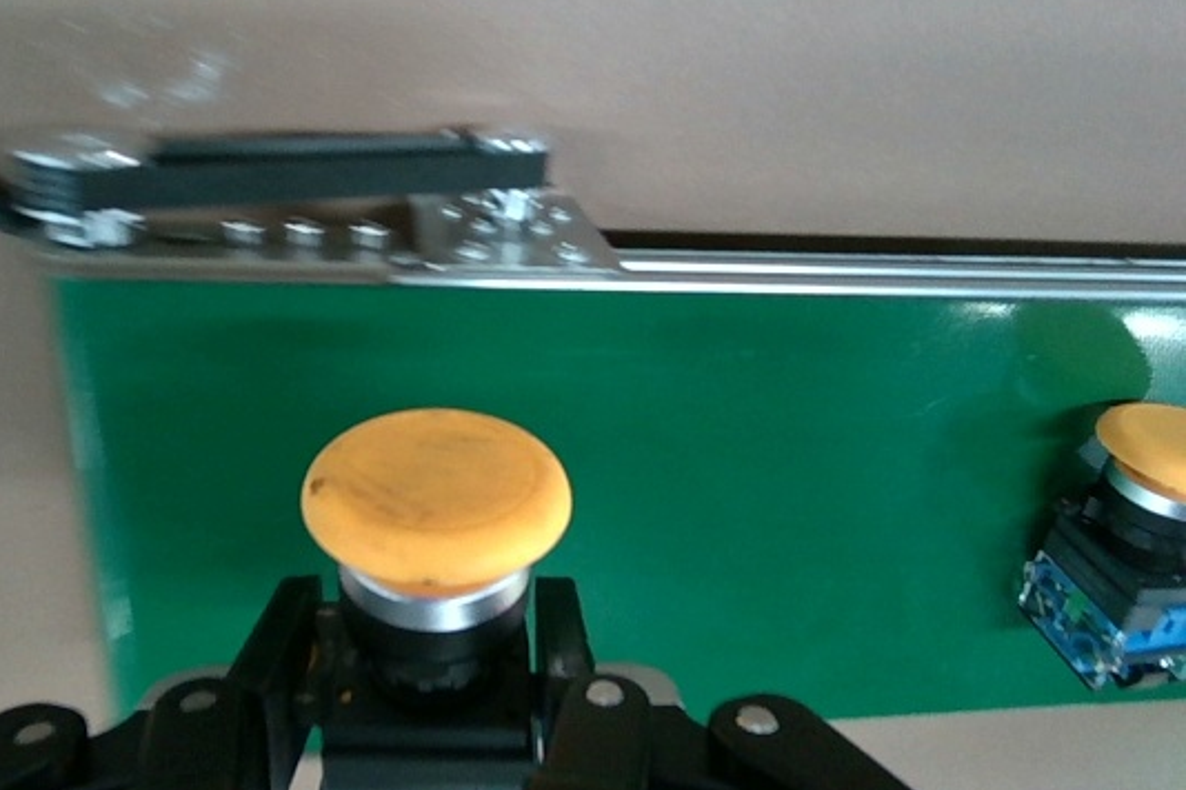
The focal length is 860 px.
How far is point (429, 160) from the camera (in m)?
0.214
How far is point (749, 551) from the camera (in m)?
0.241
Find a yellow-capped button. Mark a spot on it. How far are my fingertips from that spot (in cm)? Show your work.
Where the fingertips would meet: pixel (428, 625), depth ≈ 16.4 cm
Yellow-capped button: pixel (434, 502), depth ≈ 12.0 cm
Forward = object depth − fingertip depth = 12.0 − 16.4 = -4.4 cm
Right of the fingertips ≈ 0.4 cm
Down from the fingertips ≈ -3.4 cm
Total distance = √(forward² + right² + down²) = √((-4.4)² + 0.4² + (-3.4)²) = 5.6 cm
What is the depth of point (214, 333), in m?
0.199
